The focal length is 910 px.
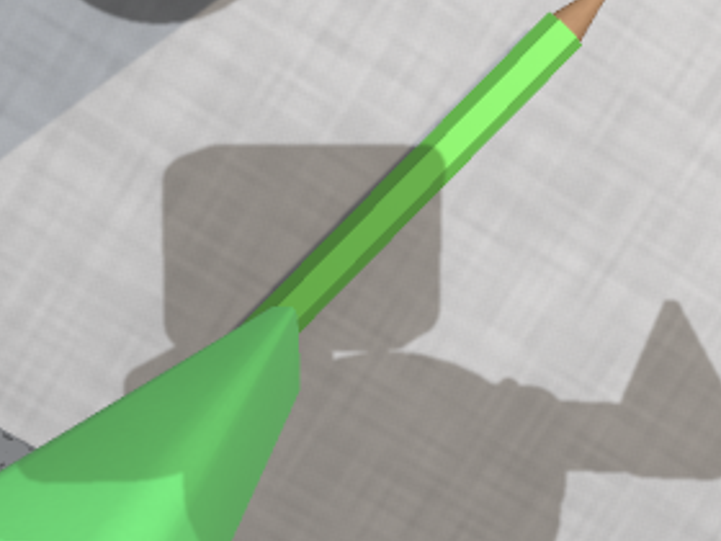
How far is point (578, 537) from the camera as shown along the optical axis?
0.758ft

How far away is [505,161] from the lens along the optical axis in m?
0.21

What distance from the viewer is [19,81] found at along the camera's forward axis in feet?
0.73

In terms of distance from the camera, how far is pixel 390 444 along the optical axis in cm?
23.1

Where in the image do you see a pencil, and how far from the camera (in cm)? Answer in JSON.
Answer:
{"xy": [436, 158], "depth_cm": 20.3}

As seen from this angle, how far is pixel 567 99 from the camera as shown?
20.6 cm

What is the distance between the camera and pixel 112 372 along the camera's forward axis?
235mm

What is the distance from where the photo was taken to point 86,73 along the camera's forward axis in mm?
219

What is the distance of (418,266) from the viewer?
22.0 centimetres
